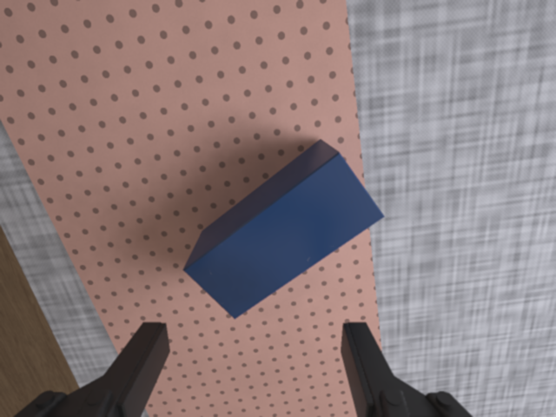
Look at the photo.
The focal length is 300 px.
Prompt: how far is the box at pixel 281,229 away from the gripper tips
Response: The box is 0.050 m away.

Prompt: How far is the fingertip position from the spot at pixel 460,209?
Response: Close to 0.165 m.

Prompt: Compute the up-down displacement of the spot at pixel 75,119 from the gripper's pointing axis in the end effector's frame.
Response: Target offset 0.085 m up.

Prompt: In your own frame, how far and which ways do you need to move to touch the spot at pixel 253,20?
Response: 0.004 m left, 0.136 m up and 0.082 m forward in the hand's frame.

Prompt: Does the spot at pixel 75,119 lie on the left-hand or right-hand side of the gripper?
Response: Looks like left.

